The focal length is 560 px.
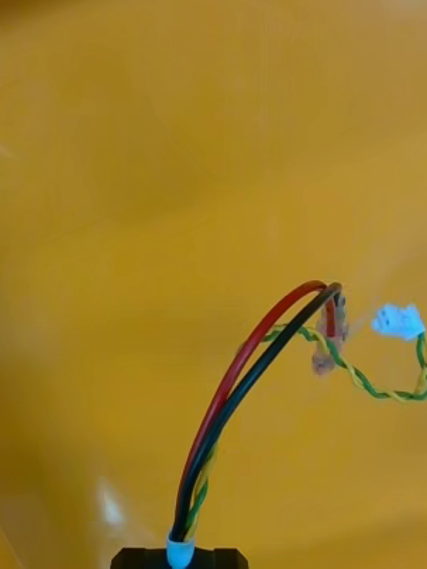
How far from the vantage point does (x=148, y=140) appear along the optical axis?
0.572ft

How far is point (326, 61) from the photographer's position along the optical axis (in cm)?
16.8

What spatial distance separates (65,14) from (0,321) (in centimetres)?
10.3

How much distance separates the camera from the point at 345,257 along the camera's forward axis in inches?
7.39

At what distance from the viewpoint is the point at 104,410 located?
0.673ft

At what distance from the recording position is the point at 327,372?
0.649 ft

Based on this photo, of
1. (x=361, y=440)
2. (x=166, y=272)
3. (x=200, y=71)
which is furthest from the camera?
(x=361, y=440)

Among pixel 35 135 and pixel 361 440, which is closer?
pixel 35 135

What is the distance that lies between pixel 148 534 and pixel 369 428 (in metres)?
0.099

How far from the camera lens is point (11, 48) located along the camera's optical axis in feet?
0.541

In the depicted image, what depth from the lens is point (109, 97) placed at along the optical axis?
0.558 feet

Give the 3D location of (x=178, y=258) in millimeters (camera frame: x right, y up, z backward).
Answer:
(-12, 9, -187)

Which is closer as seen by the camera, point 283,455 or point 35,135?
point 35,135

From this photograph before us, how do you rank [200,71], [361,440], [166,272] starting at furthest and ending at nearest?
[361,440] > [166,272] > [200,71]

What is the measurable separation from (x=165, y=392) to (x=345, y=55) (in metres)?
0.127

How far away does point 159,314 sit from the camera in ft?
0.634

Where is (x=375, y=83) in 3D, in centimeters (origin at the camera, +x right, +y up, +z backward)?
(4.9, 6.0, -17.1)

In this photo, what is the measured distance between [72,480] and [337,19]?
187mm

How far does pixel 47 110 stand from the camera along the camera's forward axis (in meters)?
0.171

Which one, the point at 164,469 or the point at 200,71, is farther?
the point at 164,469

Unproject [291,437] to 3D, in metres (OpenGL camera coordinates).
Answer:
(0.029, -0.058, -0.210)

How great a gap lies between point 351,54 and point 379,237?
0.188ft

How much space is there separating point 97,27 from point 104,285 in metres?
0.081
